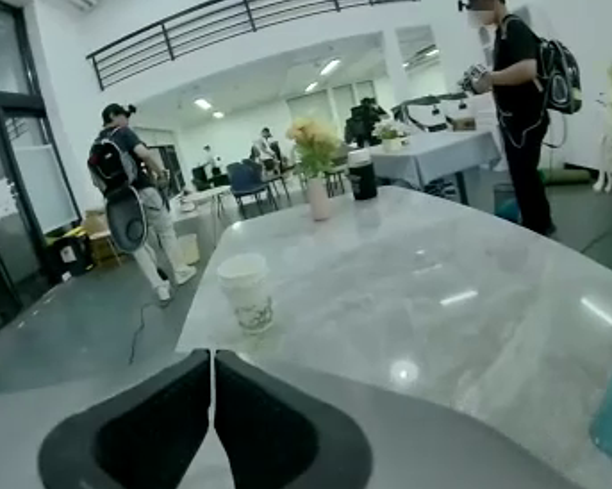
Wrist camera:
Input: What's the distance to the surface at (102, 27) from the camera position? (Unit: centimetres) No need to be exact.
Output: 307 cm
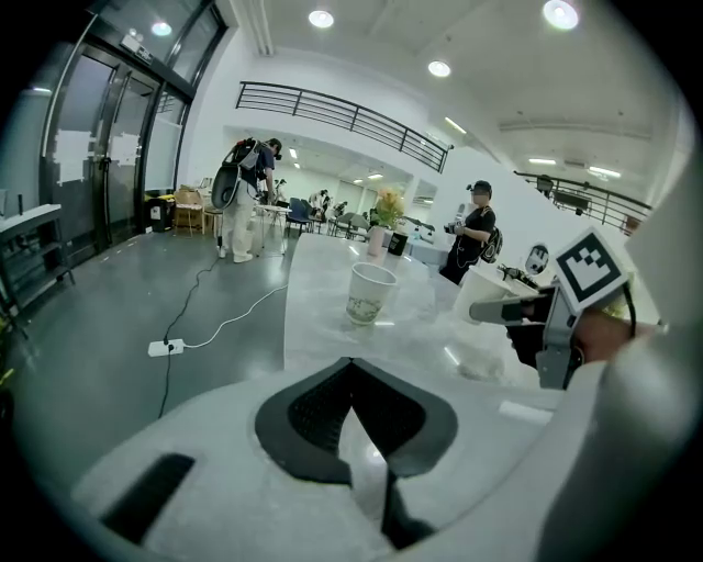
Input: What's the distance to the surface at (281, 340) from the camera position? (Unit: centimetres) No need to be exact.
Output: 104 cm
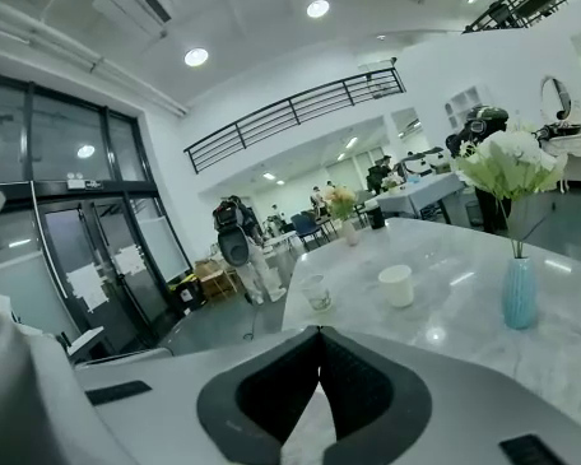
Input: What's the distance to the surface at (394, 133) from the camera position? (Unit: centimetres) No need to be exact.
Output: 423 cm
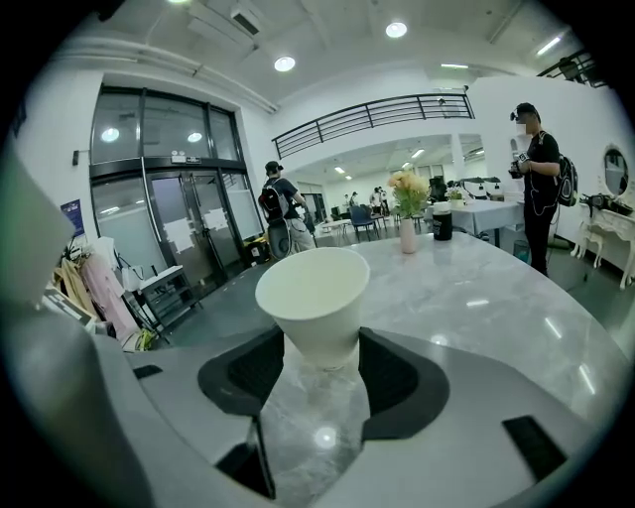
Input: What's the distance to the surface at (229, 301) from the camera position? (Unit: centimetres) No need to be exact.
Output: 214 cm
